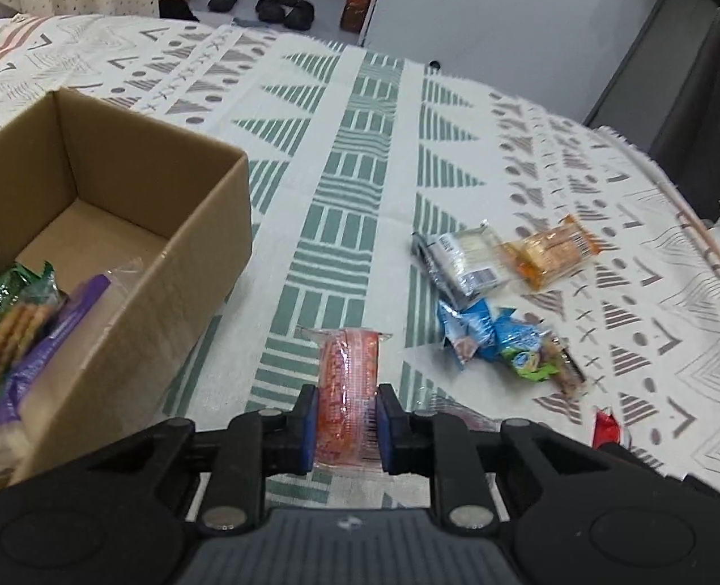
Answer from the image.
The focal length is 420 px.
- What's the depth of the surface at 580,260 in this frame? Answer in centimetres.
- 33.6cm.
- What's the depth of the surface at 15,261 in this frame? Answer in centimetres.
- 20.8cm.
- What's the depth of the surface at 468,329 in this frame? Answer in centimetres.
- 24.8cm.
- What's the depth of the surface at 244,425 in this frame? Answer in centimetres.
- 9.3cm.
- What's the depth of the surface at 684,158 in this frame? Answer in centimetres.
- 49.2cm.
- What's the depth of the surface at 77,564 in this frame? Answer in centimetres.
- 4.0cm.
